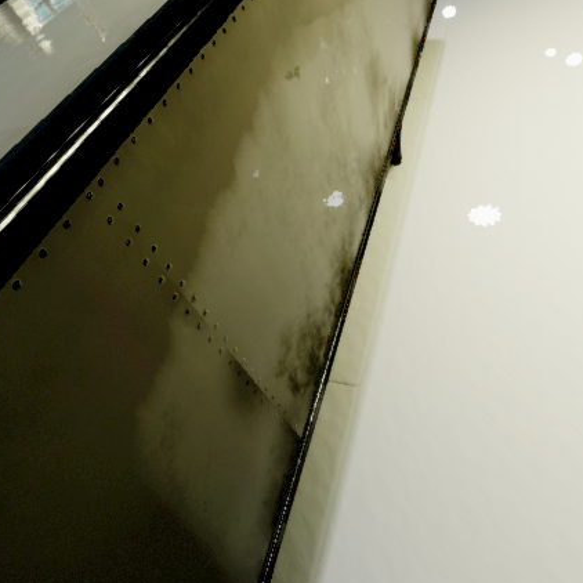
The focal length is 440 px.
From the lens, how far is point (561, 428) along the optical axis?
3.85 m

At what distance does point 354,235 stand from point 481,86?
14.8ft

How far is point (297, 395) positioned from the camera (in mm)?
3196

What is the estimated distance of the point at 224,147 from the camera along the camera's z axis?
209 cm

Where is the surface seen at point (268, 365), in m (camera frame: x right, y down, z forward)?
(-0.15, 0.43, 2.75)

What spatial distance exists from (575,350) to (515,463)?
3.86ft

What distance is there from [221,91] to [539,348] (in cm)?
371

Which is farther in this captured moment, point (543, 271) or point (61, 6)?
point (543, 271)

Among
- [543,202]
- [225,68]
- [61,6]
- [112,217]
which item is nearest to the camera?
[112,217]

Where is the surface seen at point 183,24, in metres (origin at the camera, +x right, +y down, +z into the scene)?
(-0.46, -1.14, 1.74)

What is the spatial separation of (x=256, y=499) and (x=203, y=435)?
31.7 inches

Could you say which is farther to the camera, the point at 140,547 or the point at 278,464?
the point at 278,464

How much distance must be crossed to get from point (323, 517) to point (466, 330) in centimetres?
216

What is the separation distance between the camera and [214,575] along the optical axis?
2444mm

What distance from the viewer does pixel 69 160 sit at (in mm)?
1331

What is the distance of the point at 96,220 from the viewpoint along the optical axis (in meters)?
1.47

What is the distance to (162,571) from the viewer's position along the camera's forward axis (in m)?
2.04

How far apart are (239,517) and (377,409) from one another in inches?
81.9

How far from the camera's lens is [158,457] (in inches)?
75.8

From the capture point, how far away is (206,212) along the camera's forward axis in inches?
79.5

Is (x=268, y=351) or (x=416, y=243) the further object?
(x=416, y=243)

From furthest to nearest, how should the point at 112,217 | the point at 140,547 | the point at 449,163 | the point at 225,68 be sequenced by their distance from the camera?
the point at 449,163 > the point at 225,68 > the point at 140,547 > the point at 112,217

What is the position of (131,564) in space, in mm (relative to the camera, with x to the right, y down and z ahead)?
(-634, 1057, 1862)
